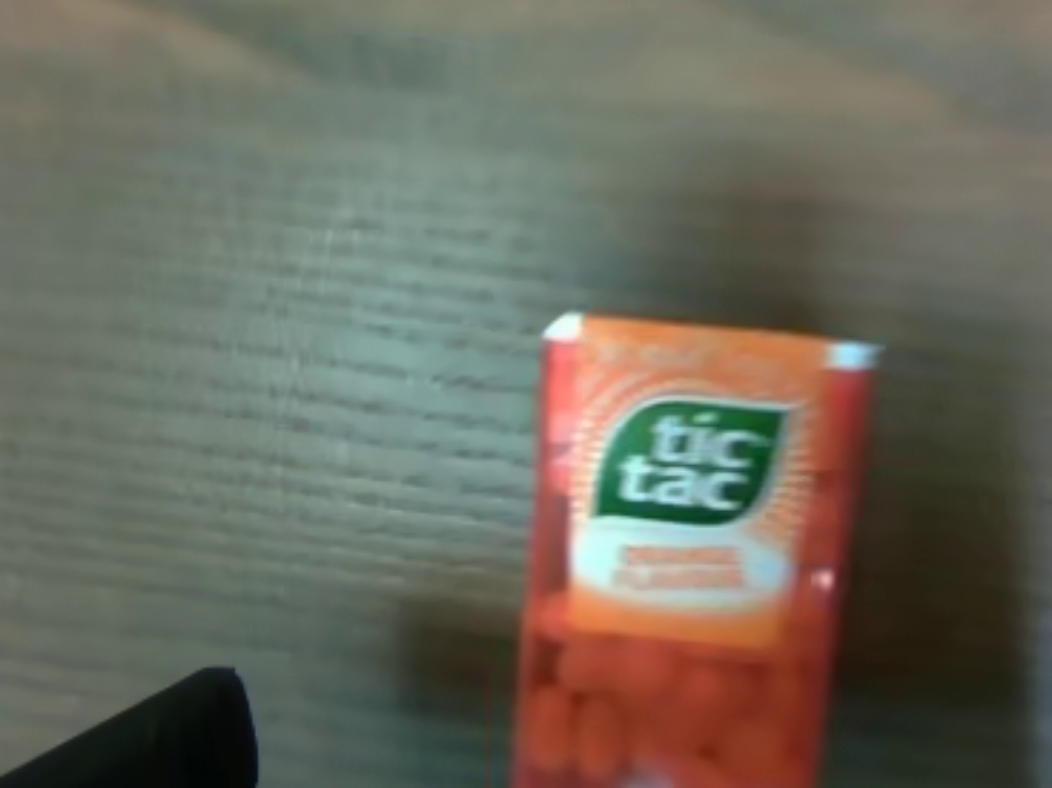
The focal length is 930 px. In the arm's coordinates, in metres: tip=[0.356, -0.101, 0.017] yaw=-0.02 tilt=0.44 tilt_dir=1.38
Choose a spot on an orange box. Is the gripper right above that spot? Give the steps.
Orange box: pixel (692, 608)
Spot straight below the gripper: (654, 709)
Offset right in the image ≈ 0.004 m
Offset up in the image ≈ 0.012 m
Image right, in the arm's axes = (cos(yaw), sin(yaw)) = (cos(-0.02), sin(-0.02)) = (1.000, -0.020)
Image up, in the arm's axes = (-sin(yaw), cos(yaw)) = (0.020, 1.000)
Move = offset right × image right + offset up × image up = 0.004 × (1.000, -0.020) + 0.012 × (0.020, 1.000) = (0.004, 0.012) m
Goal = tip + move = (0.356, -0.101) + (0.004, 0.012) = (0.360, -0.089) m
Length of the move = √(0.004² + 0.012²) = 0.013 m
Lined up (within 0.02 m)? 0.013 < 0.02, so yes
